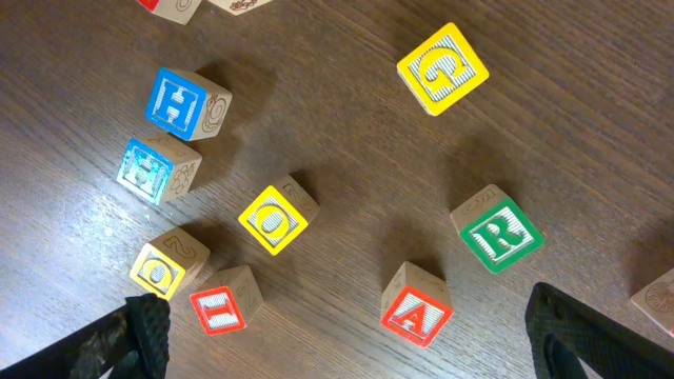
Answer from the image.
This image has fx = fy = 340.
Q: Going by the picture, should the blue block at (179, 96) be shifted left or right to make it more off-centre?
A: left
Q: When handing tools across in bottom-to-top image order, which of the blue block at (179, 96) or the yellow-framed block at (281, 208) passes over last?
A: the blue block
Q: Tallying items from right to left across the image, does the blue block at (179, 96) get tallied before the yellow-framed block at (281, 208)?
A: no
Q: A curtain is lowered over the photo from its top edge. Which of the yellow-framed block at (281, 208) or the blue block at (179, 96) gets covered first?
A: the blue block
